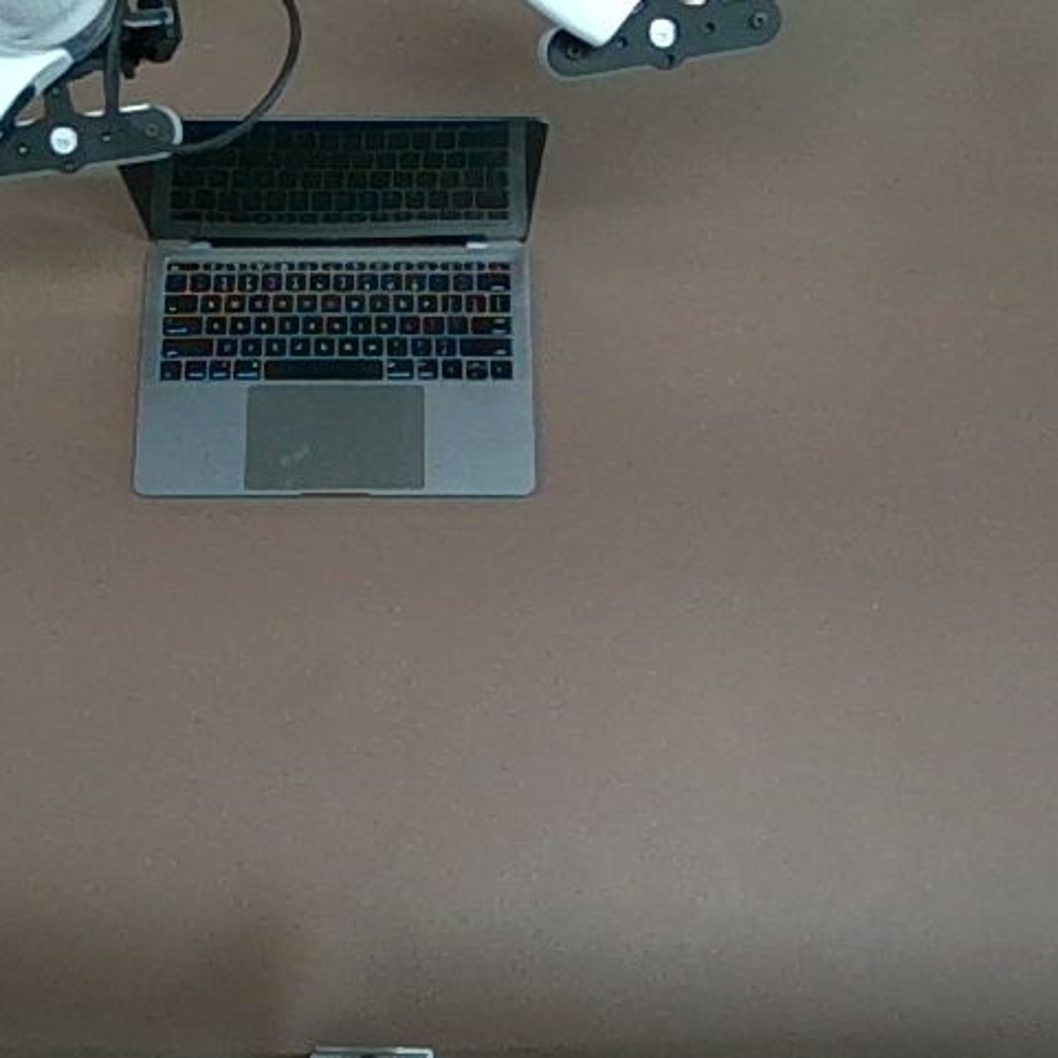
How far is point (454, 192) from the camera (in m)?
1.159
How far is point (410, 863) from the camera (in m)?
1.005
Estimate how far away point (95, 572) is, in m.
1.072
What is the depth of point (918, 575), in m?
1.074
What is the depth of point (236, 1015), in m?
0.969
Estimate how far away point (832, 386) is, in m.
1.123
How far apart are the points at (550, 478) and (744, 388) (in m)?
0.171
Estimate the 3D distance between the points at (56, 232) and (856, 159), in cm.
66.1
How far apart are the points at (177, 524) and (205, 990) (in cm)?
33.2
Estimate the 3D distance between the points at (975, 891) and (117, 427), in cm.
70.7
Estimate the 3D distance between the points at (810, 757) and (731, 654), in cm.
9.0
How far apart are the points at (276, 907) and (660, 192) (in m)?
0.634
